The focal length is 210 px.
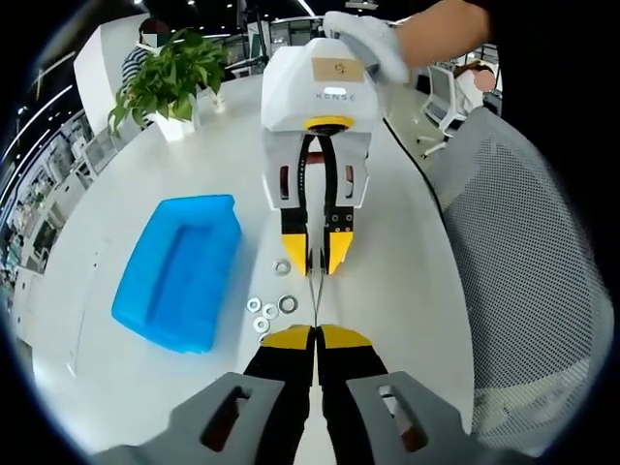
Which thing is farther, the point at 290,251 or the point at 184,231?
the point at 184,231

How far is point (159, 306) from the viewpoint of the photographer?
0.18 meters

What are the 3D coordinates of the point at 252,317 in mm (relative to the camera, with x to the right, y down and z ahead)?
(-60, 81, 181)

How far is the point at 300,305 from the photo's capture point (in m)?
0.19

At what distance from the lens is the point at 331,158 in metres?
0.15

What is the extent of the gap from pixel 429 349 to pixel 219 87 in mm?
738

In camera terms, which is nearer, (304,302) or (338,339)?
(338,339)

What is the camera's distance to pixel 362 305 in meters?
0.18

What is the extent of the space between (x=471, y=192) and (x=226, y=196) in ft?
1.02

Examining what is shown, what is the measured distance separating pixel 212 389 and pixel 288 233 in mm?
135

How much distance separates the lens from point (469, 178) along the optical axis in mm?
217

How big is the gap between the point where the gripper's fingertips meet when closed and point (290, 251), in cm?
7.7

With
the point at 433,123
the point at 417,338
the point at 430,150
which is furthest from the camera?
the point at 430,150

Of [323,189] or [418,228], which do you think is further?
[323,189]

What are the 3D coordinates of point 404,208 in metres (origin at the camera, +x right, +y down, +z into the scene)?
(0.122, -0.033, 0.256)

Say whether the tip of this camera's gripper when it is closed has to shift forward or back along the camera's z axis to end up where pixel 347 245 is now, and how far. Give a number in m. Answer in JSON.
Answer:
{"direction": "forward", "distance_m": 0.061}

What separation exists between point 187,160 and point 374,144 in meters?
0.41

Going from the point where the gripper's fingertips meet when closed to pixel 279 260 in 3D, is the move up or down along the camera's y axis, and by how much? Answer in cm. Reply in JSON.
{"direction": "up", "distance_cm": 3.0}

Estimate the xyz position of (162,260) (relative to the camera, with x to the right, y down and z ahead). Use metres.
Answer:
(-0.198, 0.035, 0.213)

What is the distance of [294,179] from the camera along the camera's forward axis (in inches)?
6.08

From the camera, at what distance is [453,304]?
0.562 feet

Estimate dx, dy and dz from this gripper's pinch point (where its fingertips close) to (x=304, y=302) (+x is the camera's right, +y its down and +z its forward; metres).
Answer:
(-0.013, 0.008, 0.073)

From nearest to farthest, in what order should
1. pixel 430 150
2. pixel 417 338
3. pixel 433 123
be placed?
pixel 417 338
pixel 433 123
pixel 430 150

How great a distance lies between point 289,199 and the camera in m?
0.16

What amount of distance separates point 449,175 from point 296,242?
0.26m

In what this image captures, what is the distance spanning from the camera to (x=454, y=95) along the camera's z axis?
3.518ft

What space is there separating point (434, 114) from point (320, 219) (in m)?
1.89
